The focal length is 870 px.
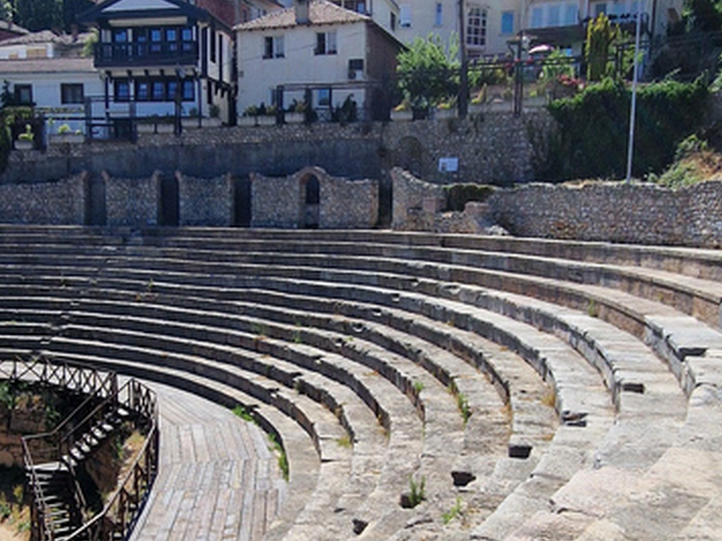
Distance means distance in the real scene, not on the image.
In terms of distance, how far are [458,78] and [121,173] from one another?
12.1m

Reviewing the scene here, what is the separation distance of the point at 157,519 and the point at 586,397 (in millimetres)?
5206

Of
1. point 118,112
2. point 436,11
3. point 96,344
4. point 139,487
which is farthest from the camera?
point 436,11

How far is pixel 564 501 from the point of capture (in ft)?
14.4

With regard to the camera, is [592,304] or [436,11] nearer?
[592,304]

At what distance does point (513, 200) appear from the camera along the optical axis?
22608 mm

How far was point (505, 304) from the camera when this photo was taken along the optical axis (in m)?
13.2

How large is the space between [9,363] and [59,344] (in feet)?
3.87

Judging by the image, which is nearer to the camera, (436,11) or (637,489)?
(637,489)

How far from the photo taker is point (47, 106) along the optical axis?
38.4 meters

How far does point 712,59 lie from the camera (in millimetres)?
28181

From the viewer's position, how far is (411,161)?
28.0m

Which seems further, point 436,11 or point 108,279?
point 436,11

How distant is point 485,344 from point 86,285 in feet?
44.5

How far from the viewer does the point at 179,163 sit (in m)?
30.1

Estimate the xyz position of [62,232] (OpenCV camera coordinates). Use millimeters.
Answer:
(-8900, -1084, 25562)

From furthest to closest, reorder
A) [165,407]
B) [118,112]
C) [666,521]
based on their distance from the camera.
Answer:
1. [118,112]
2. [165,407]
3. [666,521]

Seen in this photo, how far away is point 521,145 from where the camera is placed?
26.8m

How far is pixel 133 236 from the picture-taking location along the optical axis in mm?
24939

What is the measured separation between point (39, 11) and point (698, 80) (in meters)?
66.4

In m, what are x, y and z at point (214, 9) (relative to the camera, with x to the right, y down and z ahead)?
(-7.45, -13.02, 45.01)

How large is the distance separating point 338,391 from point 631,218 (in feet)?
31.7

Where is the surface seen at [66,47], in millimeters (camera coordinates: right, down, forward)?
(-17195, -12799, 51186)
